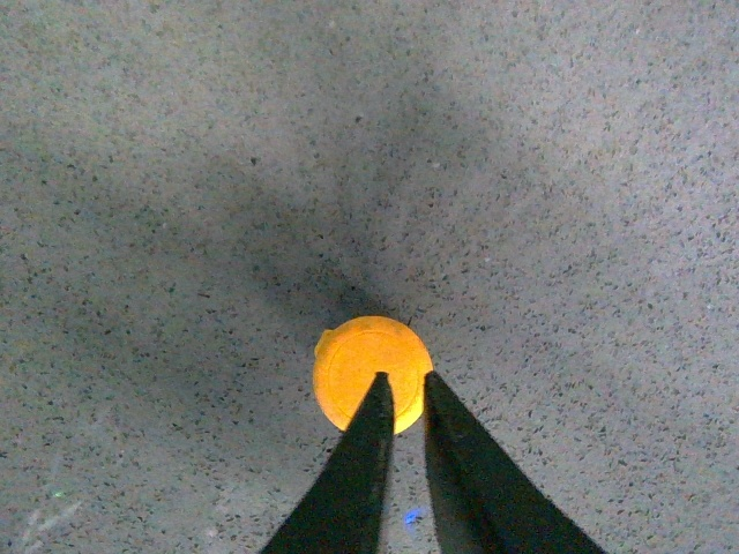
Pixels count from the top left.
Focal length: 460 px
Question: How far does the spot at column 426, row 47 lie from the point of view of this shot?
(a) 23 centimetres
(b) 16 centimetres
(c) 7 centimetres
(d) 11 centimetres
Answer: (a)

Question: How far does the spot at column 505, row 311 lie from the point of view of this shot?
(a) 62 centimetres
(b) 22 centimetres
(c) 37 centimetres
(d) 13 centimetres
Answer: (b)

Question: How far does the spot at column 676, row 275 lie from the point of view of this shot?
(a) 53 centimetres
(b) 14 centimetres
(c) 22 centimetres
(d) 34 centimetres
Answer: (c)

Question: How far does the spot at column 398, row 420 lie from the point of view of this shot?
(a) 21 centimetres
(b) 9 centimetres
(c) 33 centimetres
(d) 14 centimetres
Answer: (d)

Question: How far does the spot at column 367, row 345 lie from the point of view of this shot?
(a) 14 centimetres
(b) 22 centimetres
Answer: (a)

Question: How far does the spot at column 475, row 121 lie from the point of view of this shot?
(a) 12 centimetres
(b) 23 centimetres
(c) 76 centimetres
(d) 42 centimetres
Answer: (b)

Question: camera to the spot at column 596, row 196 distance pls
(a) 23 centimetres
(b) 5 centimetres
(c) 3 centimetres
(d) 11 centimetres
Answer: (a)

Question: Could you work out the distance between the spot at column 398, row 420 and the spot at column 676, row 275?
(a) 33 centimetres
(b) 17 centimetres
(c) 66 centimetres
(d) 130 centimetres
Answer: (b)

